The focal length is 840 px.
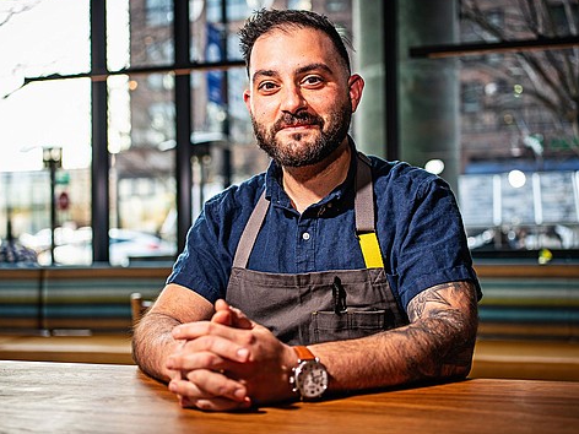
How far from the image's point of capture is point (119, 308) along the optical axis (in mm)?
5000

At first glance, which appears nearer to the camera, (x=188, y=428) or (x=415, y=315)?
(x=188, y=428)

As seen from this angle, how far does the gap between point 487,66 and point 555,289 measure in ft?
7.82

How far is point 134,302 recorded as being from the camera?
136 inches

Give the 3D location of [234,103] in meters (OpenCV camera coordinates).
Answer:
(-0.51, -1.07, 7.92)

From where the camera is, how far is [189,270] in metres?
1.90

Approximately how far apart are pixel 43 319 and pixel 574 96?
380 centimetres

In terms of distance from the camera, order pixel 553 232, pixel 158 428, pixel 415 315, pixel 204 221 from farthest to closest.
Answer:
pixel 553 232 > pixel 204 221 > pixel 415 315 > pixel 158 428

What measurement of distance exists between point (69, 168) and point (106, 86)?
0.71 meters

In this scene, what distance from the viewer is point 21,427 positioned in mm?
1089

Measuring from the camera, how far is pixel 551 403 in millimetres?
1167

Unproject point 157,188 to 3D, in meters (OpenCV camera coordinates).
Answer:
(-1.09, -0.24, 6.99)

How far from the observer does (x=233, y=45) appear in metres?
7.90

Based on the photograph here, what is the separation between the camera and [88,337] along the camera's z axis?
4.93 meters

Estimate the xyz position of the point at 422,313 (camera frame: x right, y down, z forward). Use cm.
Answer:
(25, 18, 160)

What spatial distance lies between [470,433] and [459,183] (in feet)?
16.8

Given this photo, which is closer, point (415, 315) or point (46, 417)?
point (46, 417)

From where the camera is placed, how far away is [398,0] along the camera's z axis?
579cm

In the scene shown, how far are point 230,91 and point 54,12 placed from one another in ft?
7.09

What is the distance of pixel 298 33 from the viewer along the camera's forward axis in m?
1.83

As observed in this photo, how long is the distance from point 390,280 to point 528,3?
4.98 metres

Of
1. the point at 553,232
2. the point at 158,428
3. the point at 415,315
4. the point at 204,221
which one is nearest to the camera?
the point at 158,428
